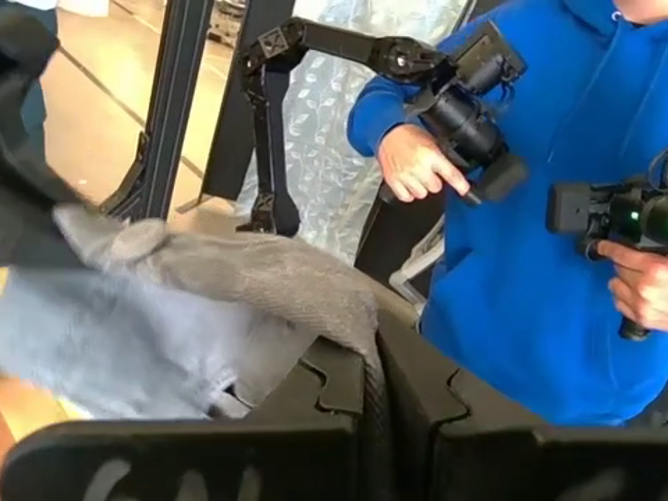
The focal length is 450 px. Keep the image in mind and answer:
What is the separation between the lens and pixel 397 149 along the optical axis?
1.981 ft

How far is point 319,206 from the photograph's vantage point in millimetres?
2702

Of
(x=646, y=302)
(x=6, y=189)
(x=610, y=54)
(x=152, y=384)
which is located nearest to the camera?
(x=152, y=384)

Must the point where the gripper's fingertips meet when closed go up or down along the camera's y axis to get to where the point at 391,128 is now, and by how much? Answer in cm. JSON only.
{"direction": "up", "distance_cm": 18.7}

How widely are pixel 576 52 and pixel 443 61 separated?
0.192 meters

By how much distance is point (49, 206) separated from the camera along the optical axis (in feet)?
0.616

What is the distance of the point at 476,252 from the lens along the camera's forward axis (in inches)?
28.68

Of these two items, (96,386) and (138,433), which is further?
(96,386)

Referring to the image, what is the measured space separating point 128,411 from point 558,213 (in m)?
0.469

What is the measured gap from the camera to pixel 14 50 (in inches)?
7.81

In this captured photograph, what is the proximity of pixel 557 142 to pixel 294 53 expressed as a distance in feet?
1.263

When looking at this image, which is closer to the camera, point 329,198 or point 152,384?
point 152,384

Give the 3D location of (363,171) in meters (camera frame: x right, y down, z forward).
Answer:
(0.165, -0.438, 2.520)

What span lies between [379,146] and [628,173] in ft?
1.053

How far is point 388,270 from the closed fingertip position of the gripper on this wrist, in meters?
2.496

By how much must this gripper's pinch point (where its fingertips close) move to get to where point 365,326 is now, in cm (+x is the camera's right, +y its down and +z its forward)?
(-0.4, -0.5, -1.7)

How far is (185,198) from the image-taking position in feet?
9.935

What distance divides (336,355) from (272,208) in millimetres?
711

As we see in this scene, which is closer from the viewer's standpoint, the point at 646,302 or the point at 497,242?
the point at 646,302

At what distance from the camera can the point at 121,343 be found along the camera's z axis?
141 millimetres

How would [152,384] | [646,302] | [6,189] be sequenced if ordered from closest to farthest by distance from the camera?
1. [152,384]
2. [6,189]
3. [646,302]

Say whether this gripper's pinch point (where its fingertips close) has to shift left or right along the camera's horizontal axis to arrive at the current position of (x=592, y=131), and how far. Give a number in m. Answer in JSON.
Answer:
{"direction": "right", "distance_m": 0.325}

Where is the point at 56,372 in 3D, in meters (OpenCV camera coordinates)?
(-0.091, 0.040, 0.145)

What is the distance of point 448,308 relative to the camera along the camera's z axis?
2.508 ft

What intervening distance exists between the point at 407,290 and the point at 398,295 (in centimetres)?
80.9

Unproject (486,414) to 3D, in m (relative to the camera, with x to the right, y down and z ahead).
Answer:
(0.020, 0.022, 0.059)

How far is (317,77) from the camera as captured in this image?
2.554 m
